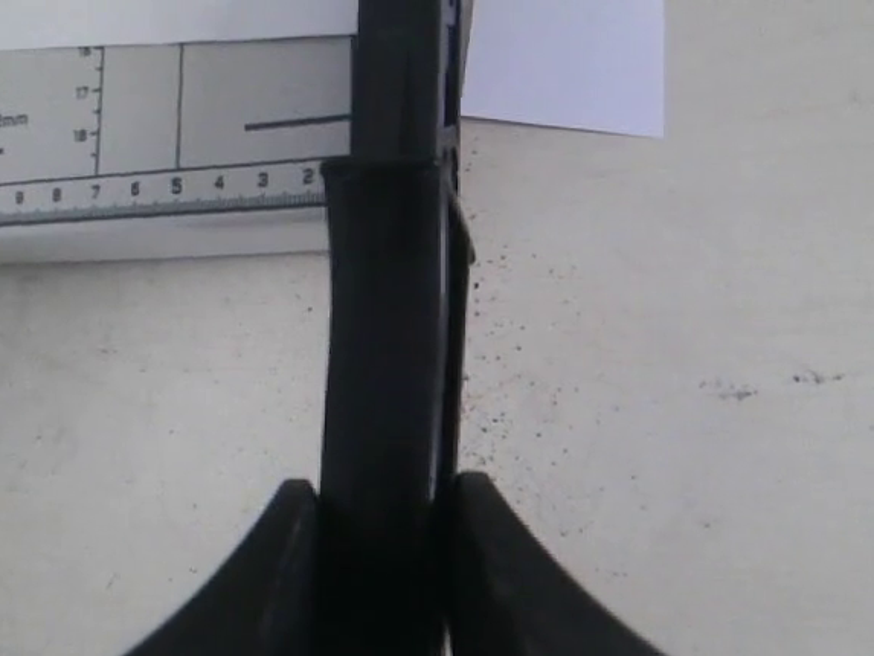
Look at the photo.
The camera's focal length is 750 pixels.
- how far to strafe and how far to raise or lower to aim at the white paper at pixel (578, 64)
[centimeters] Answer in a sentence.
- The gripper is lined up with the white paper at pixel (578, 64) once it moves 4.6 cm right and 6.9 cm up.
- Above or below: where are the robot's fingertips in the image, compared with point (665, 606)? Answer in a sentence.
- The robot's fingertips appear above point (665, 606) in the image.
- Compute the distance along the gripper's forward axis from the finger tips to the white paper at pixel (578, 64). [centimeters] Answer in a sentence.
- Counting only the direction the gripper points, the white paper at pixel (578, 64) is ahead of the jaw tips by 8.4 cm.
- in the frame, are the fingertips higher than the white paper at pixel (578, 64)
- No.
